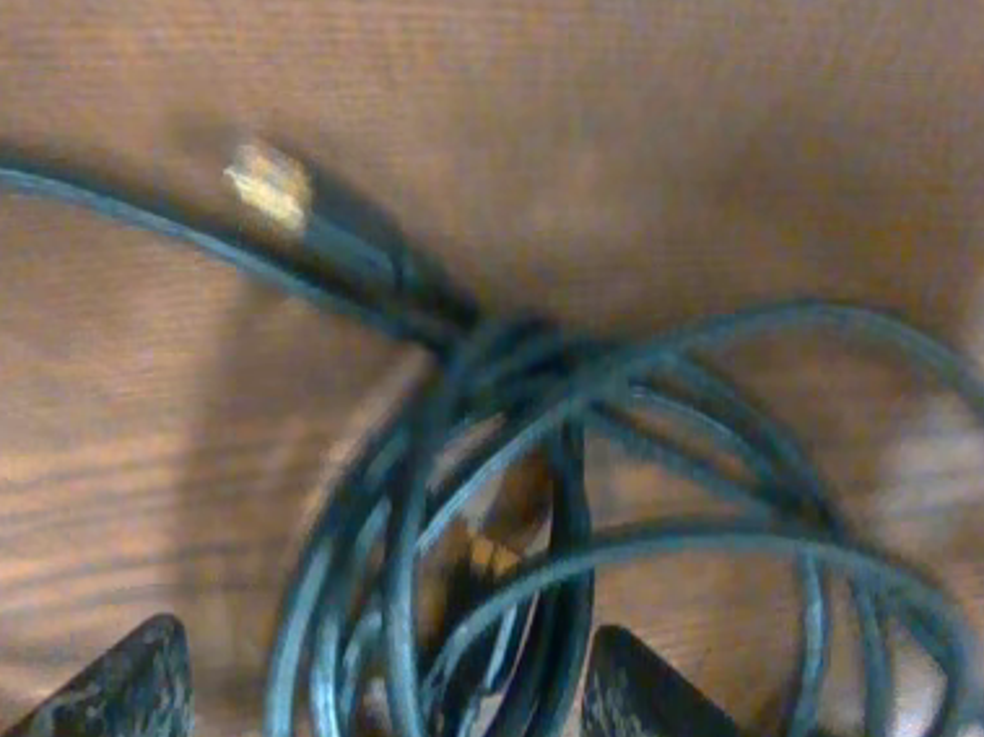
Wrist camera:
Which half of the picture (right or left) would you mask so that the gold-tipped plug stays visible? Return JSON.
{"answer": "right"}

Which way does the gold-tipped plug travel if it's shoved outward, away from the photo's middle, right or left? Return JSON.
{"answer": "left"}

